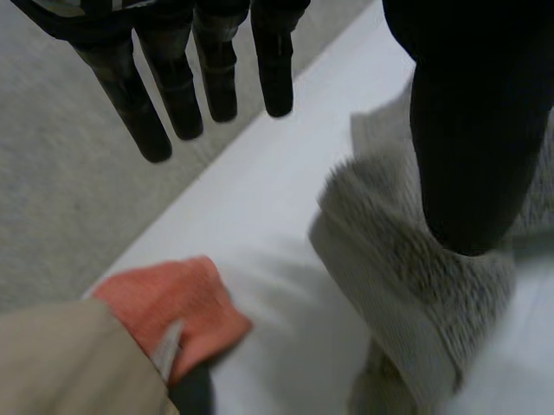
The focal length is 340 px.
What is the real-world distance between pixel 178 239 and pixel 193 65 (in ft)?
1.103

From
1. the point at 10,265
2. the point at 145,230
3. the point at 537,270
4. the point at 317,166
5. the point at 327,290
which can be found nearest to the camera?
the point at 537,270

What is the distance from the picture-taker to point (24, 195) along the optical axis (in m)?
0.481

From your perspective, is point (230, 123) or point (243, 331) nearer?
point (243, 331)

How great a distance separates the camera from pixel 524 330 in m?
0.136

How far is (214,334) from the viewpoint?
0.222 m

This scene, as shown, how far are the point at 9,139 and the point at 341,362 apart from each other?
20.85 inches

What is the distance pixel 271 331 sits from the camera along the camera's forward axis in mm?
217

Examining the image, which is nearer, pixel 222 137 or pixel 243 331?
pixel 243 331

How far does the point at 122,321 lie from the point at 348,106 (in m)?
0.336

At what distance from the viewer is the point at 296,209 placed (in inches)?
12.19

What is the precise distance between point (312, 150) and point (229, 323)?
225 mm

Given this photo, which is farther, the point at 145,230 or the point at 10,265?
the point at 145,230

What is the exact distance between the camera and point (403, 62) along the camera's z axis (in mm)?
413

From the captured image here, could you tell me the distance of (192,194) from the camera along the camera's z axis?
564 mm

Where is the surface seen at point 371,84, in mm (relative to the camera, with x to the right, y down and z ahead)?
(117, -157, 421)

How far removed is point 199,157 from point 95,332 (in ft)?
1.557

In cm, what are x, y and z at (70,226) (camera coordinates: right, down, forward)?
(-31.7, 2.5, 51.6)

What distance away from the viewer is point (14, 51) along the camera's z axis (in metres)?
0.462

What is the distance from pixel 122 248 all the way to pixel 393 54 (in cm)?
50.5

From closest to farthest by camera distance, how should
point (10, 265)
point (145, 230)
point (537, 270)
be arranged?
point (537, 270) → point (10, 265) → point (145, 230)

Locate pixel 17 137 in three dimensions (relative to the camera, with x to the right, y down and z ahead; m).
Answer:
(-0.364, -0.102, 0.471)

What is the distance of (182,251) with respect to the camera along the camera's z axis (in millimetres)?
405
